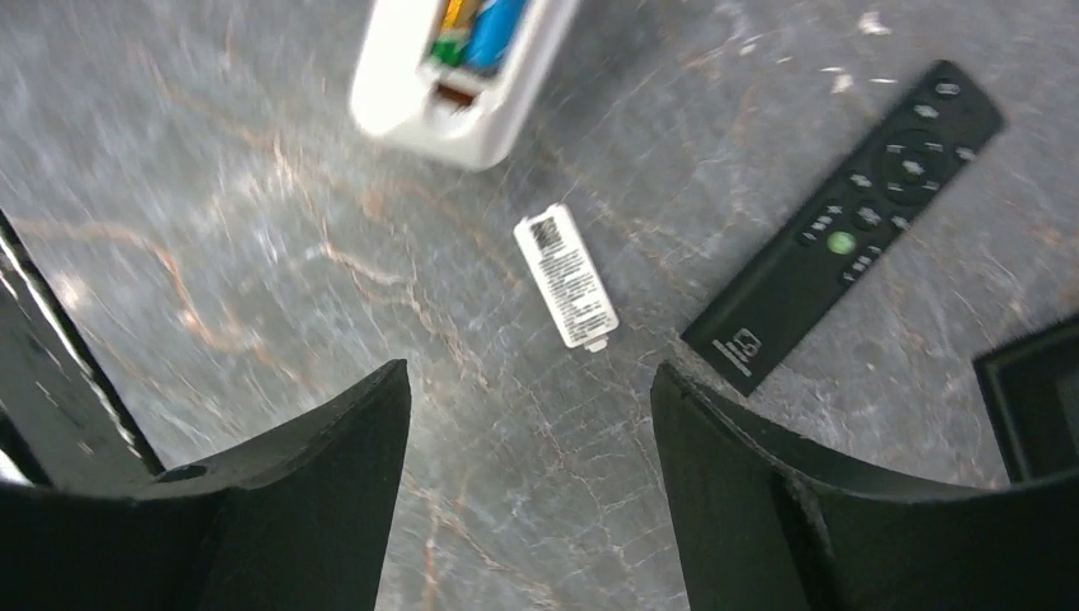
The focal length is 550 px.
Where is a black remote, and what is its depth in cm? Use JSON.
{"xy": [930, 136], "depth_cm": 21.4}
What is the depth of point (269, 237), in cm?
22.5
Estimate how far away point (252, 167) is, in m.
0.221
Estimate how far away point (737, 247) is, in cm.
23.3
